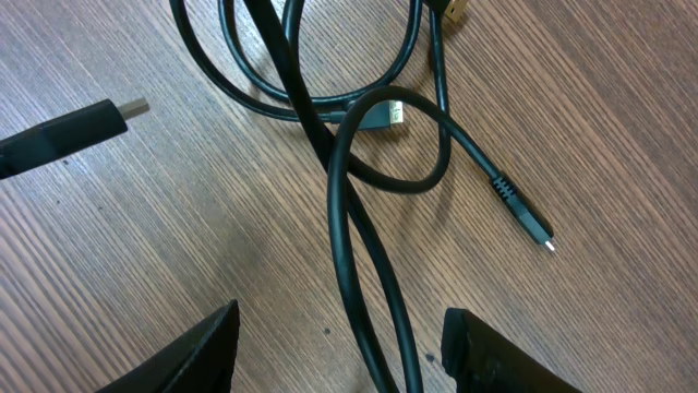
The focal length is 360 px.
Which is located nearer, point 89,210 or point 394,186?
point 394,186

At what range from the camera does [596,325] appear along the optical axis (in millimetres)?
179

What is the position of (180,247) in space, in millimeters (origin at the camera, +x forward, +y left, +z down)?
(194, 91, 28)

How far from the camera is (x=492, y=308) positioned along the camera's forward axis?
7.18 inches

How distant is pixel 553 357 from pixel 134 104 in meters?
0.26

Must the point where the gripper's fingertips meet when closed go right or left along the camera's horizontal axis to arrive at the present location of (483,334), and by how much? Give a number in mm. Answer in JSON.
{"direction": "right", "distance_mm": 30}

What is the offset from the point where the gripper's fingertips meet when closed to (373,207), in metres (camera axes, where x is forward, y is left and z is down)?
(0.090, -0.015, -0.028)

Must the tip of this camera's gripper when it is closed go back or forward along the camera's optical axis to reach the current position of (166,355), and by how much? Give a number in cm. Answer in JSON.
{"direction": "back", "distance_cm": 2.9}

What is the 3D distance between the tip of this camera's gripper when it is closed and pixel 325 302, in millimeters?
97

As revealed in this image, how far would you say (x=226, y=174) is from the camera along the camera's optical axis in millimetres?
191

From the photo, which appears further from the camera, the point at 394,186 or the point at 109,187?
the point at 109,187

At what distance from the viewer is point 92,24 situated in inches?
7.62

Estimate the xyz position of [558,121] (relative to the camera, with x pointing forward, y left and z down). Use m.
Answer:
(0.177, -0.108, -0.037)

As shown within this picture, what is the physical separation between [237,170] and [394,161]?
84 mm

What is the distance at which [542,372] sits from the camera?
6.1cm

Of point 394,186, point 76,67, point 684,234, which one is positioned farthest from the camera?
point 76,67

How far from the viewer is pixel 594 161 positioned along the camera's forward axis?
6.96 inches

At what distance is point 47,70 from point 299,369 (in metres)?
0.22

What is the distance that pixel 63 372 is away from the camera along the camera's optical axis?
0.662 feet

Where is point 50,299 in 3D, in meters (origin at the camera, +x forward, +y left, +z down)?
(0.201, 0.169, 0.060)

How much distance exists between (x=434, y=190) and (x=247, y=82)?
11.4 centimetres

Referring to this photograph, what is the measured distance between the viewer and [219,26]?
0.19 metres

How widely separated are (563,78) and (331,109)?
4.66 inches

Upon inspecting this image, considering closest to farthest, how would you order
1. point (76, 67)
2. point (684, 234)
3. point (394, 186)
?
1. point (394, 186)
2. point (684, 234)
3. point (76, 67)

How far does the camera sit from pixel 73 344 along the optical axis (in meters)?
0.20

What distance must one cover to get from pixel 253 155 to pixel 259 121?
0.060 ft
